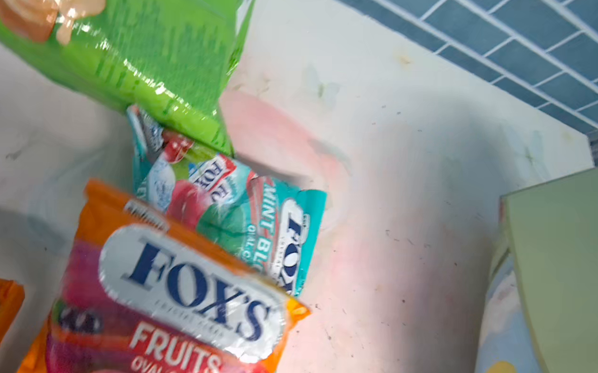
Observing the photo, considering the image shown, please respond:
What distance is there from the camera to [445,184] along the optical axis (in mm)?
415

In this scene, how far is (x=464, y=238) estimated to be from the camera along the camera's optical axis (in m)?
0.405

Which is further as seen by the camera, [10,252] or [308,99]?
[308,99]

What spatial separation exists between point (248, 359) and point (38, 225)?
14.4cm

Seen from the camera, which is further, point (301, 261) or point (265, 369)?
point (301, 261)

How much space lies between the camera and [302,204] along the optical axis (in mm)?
245

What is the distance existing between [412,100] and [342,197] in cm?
17.4

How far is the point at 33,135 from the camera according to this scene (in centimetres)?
17.7

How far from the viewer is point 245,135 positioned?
0.274m

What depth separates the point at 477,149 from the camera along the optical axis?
1.566ft

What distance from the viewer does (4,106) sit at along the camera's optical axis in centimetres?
17.2

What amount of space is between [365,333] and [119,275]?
0.225m

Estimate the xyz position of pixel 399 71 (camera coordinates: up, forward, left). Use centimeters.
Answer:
(11.8, 42.9, -10.7)

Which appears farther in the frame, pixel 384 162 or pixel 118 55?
pixel 384 162

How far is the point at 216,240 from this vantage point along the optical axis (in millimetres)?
178

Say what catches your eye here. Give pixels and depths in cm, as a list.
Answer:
- green chip bag (130,22): 16.2 cm

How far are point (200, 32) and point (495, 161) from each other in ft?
1.416

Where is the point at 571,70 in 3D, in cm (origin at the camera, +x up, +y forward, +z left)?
(14.0, 57.4, -36.4)
